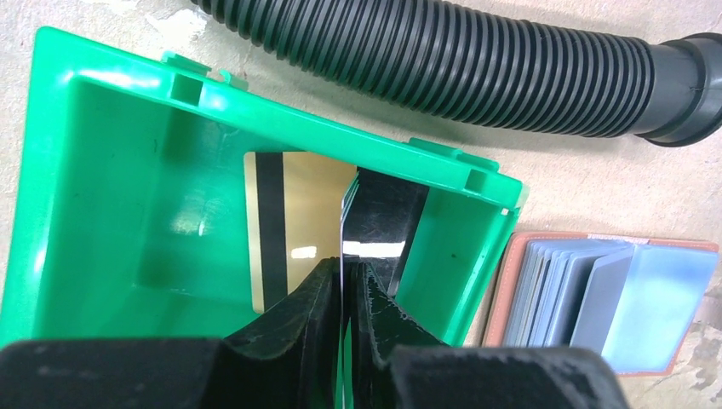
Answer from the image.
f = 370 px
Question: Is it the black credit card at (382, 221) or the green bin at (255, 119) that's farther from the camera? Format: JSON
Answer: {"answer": "black credit card"}

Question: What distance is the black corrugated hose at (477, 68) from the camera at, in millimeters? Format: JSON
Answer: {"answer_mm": 144}

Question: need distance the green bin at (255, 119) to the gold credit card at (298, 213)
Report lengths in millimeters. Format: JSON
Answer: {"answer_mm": 83}

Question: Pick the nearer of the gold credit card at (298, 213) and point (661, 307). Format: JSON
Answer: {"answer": "gold credit card at (298, 213)"}

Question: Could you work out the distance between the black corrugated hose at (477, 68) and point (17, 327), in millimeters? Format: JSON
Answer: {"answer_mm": 174}

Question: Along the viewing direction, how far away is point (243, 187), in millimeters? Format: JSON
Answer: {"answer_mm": 181}

